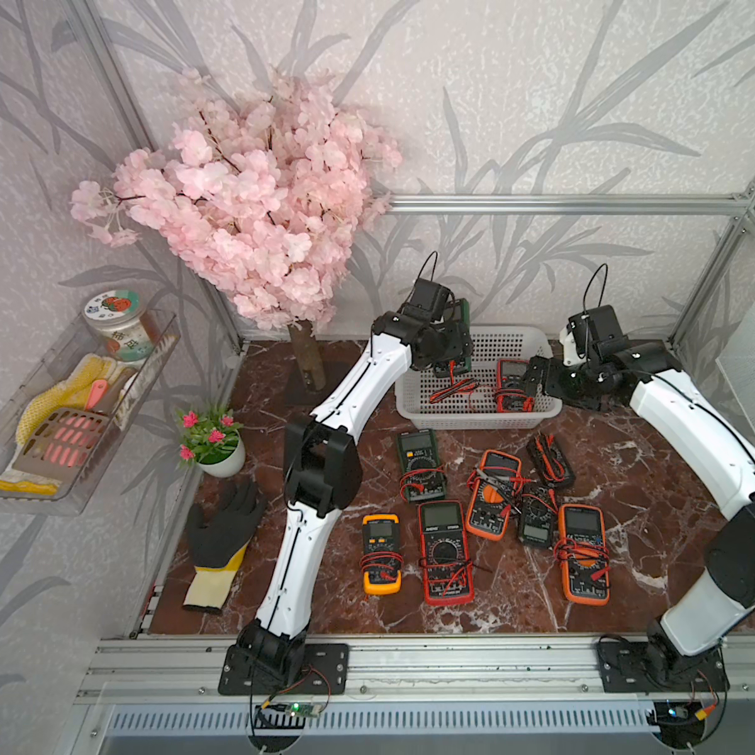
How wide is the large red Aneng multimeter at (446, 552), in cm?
8.5
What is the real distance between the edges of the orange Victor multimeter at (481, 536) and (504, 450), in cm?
17.7
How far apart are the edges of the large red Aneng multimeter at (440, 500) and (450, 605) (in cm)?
18.7
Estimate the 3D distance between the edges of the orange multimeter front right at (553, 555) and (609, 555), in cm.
9.8
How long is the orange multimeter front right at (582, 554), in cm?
17.8
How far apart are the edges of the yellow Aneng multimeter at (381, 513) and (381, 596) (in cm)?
14.5
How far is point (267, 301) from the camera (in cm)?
71.5
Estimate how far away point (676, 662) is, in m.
0.648
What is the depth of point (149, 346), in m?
0.753
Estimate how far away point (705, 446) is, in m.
0.502
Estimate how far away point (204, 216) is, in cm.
67.8
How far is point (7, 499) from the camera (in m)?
0.543
